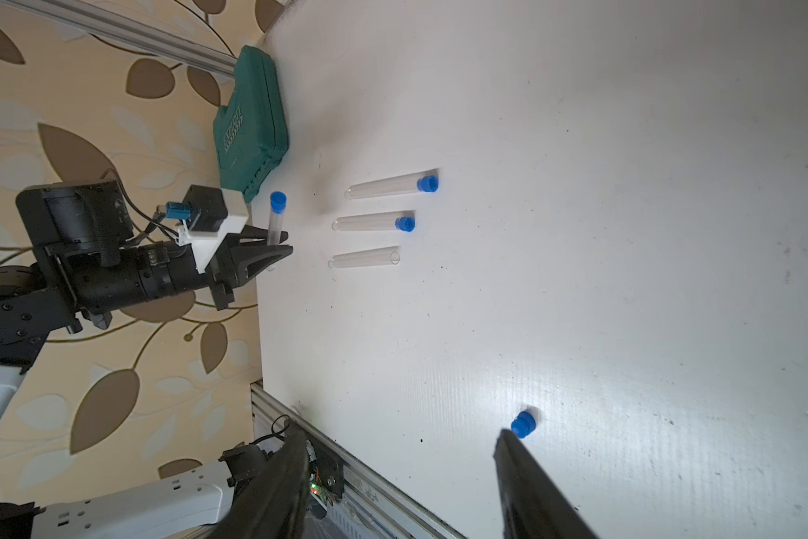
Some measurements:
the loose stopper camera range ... 27.1cm
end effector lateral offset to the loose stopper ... right by 10.9cm
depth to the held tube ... 43.3cm
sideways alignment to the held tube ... left by 17.0cm
